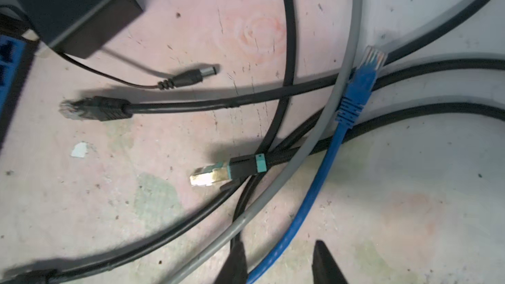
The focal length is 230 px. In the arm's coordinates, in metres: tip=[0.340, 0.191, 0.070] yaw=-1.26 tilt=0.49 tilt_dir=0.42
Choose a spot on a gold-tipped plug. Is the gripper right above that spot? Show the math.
Gold-tipped plug: at (210, 177)
Spot straight below the gripper: (279, 204)
Gap right in the picture ≈ -0.040 m
Gap up in the picture ≈ 0.020 m
Picture right, in the arm's axes = (cos(yaw), sin(yaw)) = (cos(-1.26), sin(-1.26)) = (0.306, -0.952)
Picture up, in the arm's axes = (-sin(yaw), cos(yaw)) = (0.952, 0.306)
Move = gap right × picture right + gap up × picture up = -0.040 × (0.306, -0.952) + 0.020 × (0.952, 0.306) = (0.007, 0.044) m
Goal = tip + move = (0.340, 0.191) + (0.007, 0.044) = (0.347, 0.235) m
Length of the move = √(0.007² + 0.044²) = 0.045 m
Lined up (within 0.02 m)? 0.045 ≥ 0.02, so no
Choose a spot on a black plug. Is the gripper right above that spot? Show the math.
Black plug: at (94, 109)
Spot straight below the gripper: (279, 204)
Gap right in the picture ≈ -0.112 m
Gap up in the picture ≈ 0.058 m
Picture right, in the arm's axes = (cos(yaw), sin(yaw)) = (cos(-1.26), sin(-1.26)) = (0.306, -0.952)
Picture up, in the arm's axes = (-sin(yaw), cos(yaw)) = (0.952, 0.306)
Move = gap right × picture right + gap up × picture up = -0.112 × (0.306, -0.952) + 0.058 × (0.952, 0.306) = (0.021, 0.124) m
Goal = tip + move = (0.340, 0.191) + (0.021, 0.124) = (0.361, 0.315) m
Length of the move = √(0.021² + 0.124²) = 0.126 m
Lined up (within 0.02 m)? 0.126 ≥ 0.02, so no
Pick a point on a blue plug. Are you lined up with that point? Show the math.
Blue plug: at (368, 73)
Spot straight below the gripper: (279, 204)
Gap right in the picture ≈ 0.051 m
Gap up in the picture ≈ 0.076 m
Picture right, in the arm's axes = (cos(yaw), sin(yaw)) = (cos(-1.26), sin(-1.26)) = (0.306, -0.952)
Picture up, in the arm's axes = (-sin(yaw), cos(yaw)) = (0.952, 0.306)
Move = gap right × picture right + gap up × picture up = 0.051 × (0.306, -0.952) + 0.076 × (0.952, 0.306) = (0.088, -0.025) m
Goal = tip + move = (0.340, 0.191) + (0.088, -0.025) = (0.428, 0.166) m
Length of the move = √(0.088² + (-0.025)²) = 0.091 m
Lined up (within 0.02 m)? 0.091 ≥ 0.02, so no
